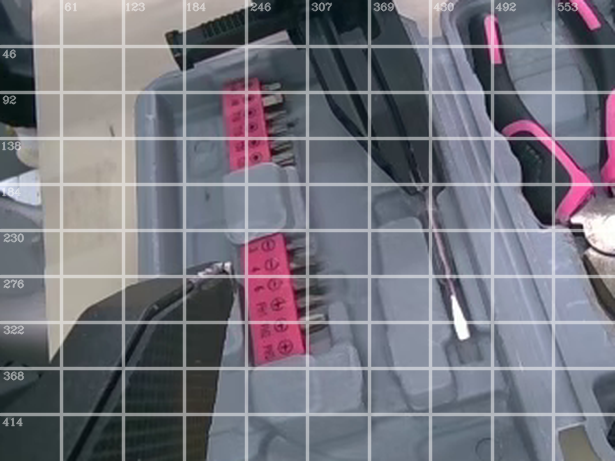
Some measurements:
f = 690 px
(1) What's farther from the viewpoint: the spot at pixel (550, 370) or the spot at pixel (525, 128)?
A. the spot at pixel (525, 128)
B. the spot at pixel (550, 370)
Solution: A. the spot at pixel (525, 128)
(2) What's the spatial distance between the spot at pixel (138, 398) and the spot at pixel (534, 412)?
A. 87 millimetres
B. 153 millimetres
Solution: B. 153 millimetres
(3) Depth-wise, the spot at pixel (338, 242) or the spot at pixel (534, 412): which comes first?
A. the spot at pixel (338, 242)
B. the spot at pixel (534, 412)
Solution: B. the spot at pixel (534, 412)
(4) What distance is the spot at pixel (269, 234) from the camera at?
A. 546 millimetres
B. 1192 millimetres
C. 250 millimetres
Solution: C. 250 millimetres
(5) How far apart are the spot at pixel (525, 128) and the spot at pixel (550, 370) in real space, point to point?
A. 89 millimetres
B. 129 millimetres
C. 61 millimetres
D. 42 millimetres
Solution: A. 89 millimetres
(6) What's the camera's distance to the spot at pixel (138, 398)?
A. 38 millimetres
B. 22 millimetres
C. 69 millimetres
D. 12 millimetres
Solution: C. 69 millimetres
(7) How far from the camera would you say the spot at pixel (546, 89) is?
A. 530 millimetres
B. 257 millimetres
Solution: B. 257 millimetres
